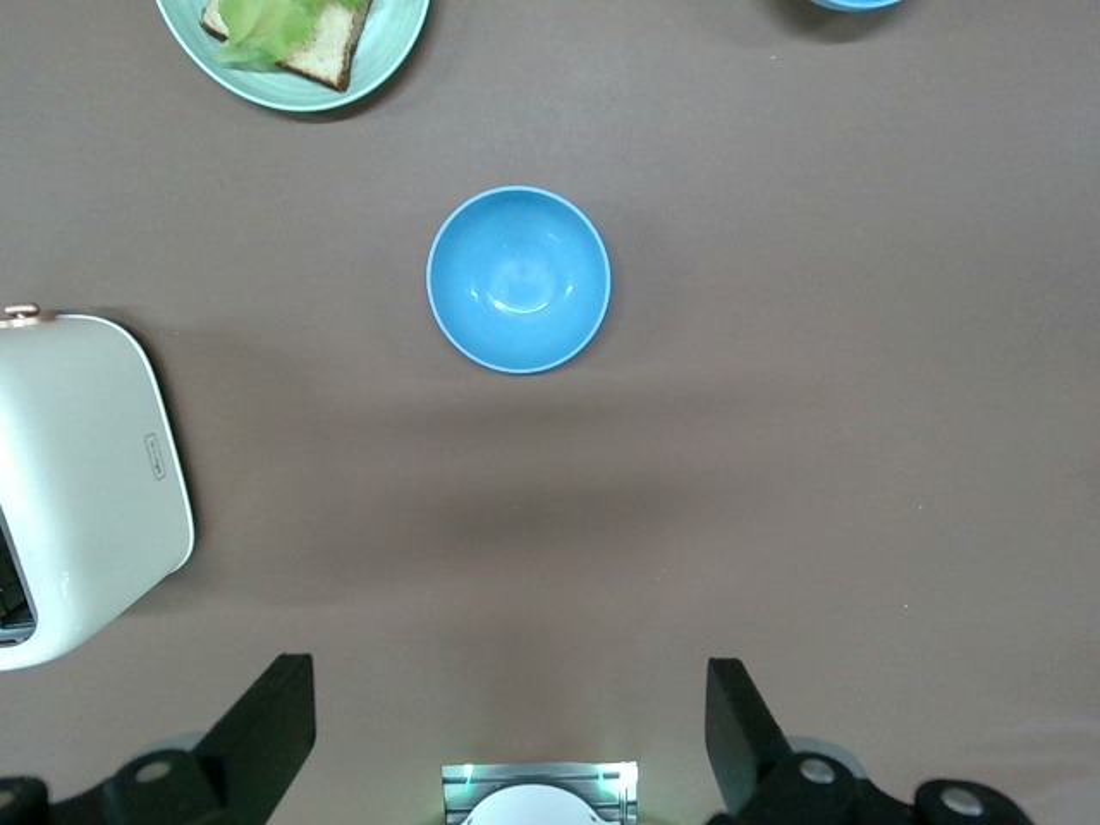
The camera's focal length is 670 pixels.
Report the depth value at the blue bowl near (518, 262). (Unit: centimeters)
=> The blue bowl near (518, 262) sits about 52.4 cm away.
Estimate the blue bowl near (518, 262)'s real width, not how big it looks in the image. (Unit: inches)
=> About 5.4 in, judging by the image.
